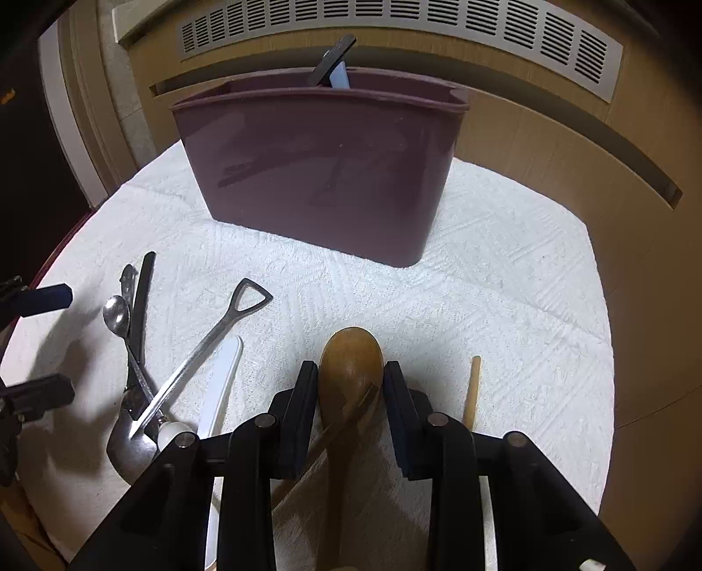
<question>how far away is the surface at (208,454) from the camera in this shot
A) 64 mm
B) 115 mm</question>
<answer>A</answer>
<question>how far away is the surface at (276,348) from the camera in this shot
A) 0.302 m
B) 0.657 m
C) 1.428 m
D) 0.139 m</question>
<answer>D</answer>
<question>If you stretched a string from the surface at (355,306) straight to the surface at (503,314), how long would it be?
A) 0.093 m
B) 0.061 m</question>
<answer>A</answer>
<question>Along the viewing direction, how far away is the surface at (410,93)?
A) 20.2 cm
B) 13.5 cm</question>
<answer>B</answer>
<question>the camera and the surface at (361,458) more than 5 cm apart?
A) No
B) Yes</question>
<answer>B</answer>
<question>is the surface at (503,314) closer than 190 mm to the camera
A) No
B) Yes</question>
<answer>B</answer>
